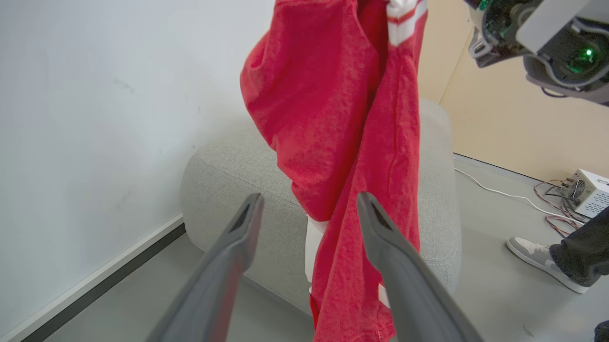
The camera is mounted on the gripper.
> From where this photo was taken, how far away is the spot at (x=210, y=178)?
477 millimeters
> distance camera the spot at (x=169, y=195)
593 millimeters
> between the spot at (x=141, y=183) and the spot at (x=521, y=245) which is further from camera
the spot at (x=521, y=245)
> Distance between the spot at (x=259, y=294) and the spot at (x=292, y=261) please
273 millimeters
